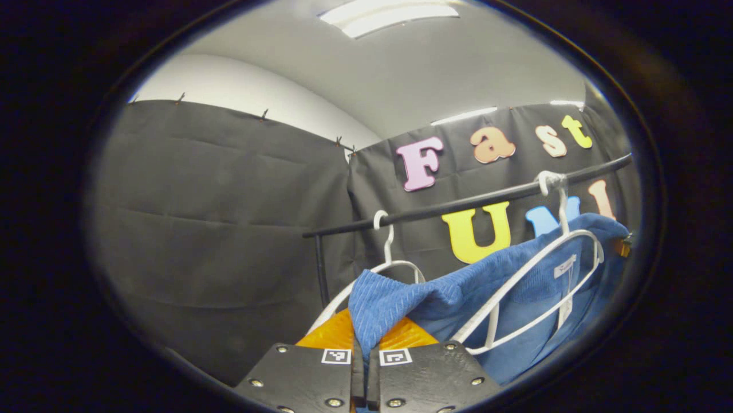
nearest to cam (the spot at pixel (507, 223)|the spot at pixel (350, 261)) ... spot at pixel (507, 223)
depth gap the spot at pixel (382, 135) vs the spot at pixel (259, 271) (meters) ... 2.226
depth reading for the spot at pixel (326, 152) (meters) ... 1.225
the spot at pixel (475, 144) depth value (meters) ... 0.833
point-to-point distance the spot at pixel (322, 220)–the spot at pixel (350, 261) (meters) ... 0.297
the spot at pixel (322, 220) camera range (meters) ... 0.959
